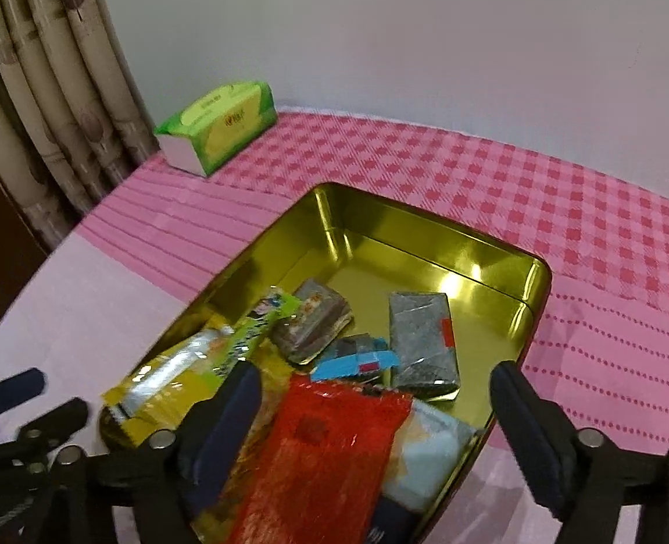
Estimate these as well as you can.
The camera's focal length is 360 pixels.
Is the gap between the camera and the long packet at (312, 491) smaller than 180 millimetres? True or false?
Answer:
true
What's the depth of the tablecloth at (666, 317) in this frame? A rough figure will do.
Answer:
172 millimetres
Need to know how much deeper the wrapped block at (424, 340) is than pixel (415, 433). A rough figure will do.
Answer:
36 millimetres
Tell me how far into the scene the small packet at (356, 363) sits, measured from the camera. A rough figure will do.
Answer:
171 millimetres
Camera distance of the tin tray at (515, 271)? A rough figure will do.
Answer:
195 millimetres
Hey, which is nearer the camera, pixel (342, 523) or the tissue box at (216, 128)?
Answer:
pixel (342, 523)
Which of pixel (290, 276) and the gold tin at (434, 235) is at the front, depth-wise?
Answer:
the gold tin at (434, 235)
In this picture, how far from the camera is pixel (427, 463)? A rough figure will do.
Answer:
138 millimetres
